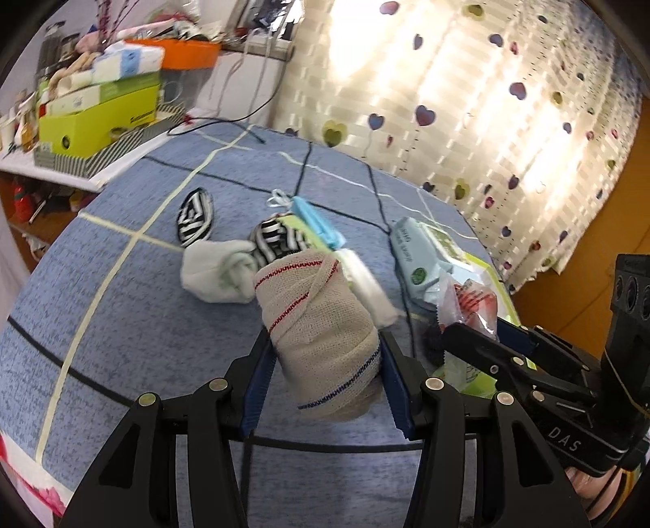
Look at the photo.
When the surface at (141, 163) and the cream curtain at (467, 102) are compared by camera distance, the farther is the cream curtain at (467, 102).
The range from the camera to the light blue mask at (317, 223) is 29.6 cm.
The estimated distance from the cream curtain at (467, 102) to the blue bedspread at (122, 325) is 84.9 cm.
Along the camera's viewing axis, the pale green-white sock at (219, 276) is 18.8 cm out.
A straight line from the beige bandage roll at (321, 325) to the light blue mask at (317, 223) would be 21.4 cm long.
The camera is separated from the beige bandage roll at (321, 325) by 9.7 cm.
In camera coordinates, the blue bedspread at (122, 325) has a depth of 15.6 cm.
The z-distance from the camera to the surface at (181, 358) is 16.4 cm.
